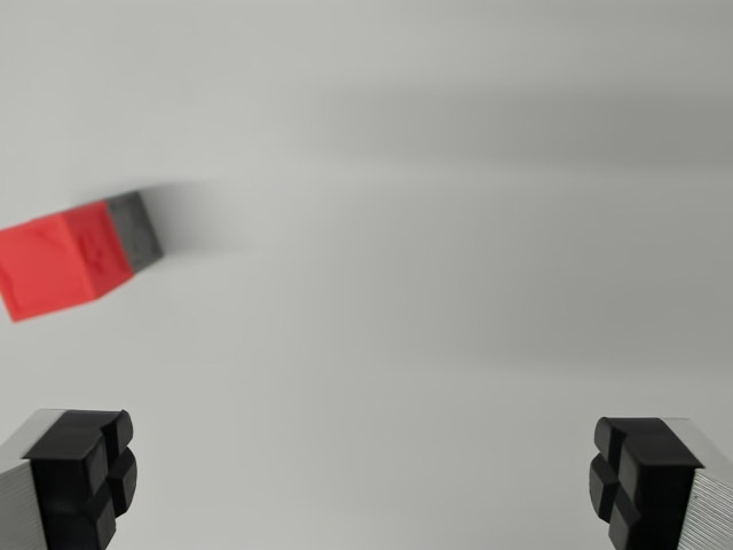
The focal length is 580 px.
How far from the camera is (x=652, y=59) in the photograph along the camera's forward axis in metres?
0.401

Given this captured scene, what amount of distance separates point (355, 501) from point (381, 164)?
280 millimetres

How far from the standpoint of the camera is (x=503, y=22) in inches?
15.68

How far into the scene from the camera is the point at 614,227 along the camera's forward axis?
42.9 cm

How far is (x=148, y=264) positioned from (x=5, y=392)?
7.19 inches

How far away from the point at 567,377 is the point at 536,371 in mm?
25

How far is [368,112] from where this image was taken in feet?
1.361

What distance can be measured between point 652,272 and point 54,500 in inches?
17.02

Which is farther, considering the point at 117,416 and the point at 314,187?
the point at 314,187

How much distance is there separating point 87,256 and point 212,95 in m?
0.147

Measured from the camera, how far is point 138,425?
479 millimetres

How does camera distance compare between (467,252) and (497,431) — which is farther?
(497,431)

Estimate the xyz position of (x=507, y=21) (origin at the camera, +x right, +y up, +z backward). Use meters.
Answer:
(0.090, 0.174, -0.398)

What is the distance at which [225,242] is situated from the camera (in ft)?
1.445

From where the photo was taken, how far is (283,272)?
1.458ft

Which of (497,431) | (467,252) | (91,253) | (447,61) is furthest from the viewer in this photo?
(497,431)

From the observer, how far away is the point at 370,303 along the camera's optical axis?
44.8 centimetres

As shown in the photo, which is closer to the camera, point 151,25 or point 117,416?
point 117,416

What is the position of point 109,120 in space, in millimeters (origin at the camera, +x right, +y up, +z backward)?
(-192, 113, -422)

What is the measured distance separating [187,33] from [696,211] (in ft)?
1.262

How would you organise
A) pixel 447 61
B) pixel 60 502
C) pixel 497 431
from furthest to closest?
pixel 497 431 → pixel 447 61 → pixel 60 502

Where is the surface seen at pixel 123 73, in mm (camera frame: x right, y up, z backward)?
(-179, 144, -414)

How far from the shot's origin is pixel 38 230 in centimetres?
33.3
